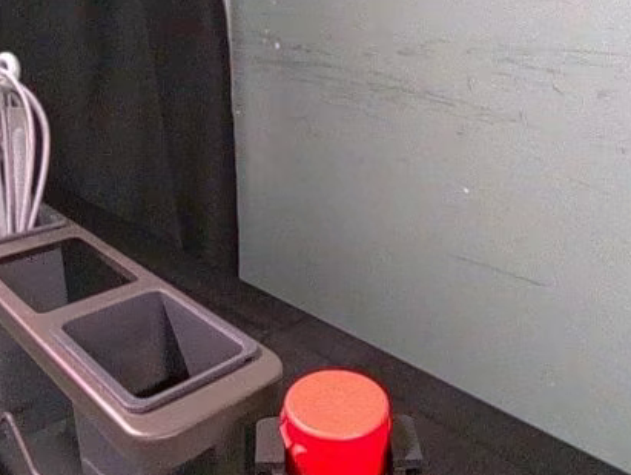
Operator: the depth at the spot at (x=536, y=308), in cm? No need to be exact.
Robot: It's 73 centimeters away.
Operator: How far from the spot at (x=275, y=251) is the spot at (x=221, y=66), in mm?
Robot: It comes to 311 millimeters.
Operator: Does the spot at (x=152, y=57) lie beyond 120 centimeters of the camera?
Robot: No
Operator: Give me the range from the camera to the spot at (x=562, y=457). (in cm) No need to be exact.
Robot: Looks like 40 centimeters.
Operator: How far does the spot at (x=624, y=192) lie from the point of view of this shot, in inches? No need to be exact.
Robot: 25 inches.
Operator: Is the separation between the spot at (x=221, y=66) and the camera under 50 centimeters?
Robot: No
